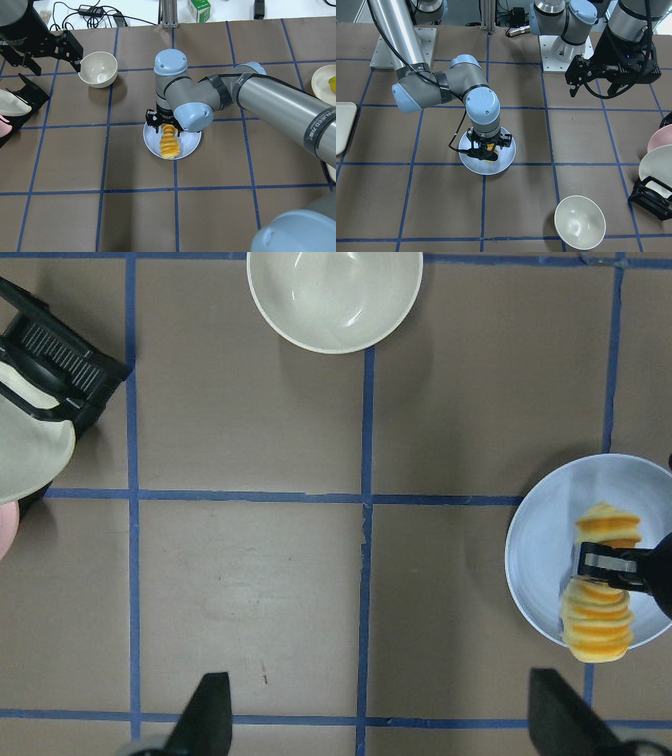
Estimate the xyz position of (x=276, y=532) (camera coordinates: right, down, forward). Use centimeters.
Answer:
(-6.4, 2.7, 50.5)

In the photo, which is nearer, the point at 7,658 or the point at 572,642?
the point at 572,642

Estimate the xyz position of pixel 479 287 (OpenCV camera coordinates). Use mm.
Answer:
(140, -217, 485)

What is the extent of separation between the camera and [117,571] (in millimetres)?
509

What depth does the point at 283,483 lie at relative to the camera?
1.645ft

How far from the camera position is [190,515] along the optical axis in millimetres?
504

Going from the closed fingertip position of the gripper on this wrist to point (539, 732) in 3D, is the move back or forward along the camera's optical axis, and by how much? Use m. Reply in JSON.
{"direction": "back", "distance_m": 0.022}

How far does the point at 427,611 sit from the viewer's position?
1.681ft

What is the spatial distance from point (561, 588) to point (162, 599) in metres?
0.418

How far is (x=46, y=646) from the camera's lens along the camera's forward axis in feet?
1.691

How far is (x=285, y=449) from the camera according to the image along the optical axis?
1.634ft

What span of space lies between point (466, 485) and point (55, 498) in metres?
0.425

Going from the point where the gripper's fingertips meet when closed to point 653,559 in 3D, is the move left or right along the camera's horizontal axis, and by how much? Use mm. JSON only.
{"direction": "right", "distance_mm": 214}

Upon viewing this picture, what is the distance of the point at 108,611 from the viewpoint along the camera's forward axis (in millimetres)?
512

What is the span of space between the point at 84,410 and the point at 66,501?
0.101 m

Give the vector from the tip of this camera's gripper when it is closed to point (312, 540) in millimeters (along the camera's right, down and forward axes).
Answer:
(-40, -22, 346)

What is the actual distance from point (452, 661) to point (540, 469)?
221 mm

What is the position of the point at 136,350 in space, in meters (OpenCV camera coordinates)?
(-0.203, -0.157, 0.490)

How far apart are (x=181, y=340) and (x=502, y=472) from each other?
0.352 metres

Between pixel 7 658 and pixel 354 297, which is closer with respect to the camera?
pixel 354 297

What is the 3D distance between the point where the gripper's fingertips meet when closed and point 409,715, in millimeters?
404

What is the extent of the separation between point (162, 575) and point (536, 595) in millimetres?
389

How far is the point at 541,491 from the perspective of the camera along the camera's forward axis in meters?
0.486

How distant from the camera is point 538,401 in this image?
1.621 ft
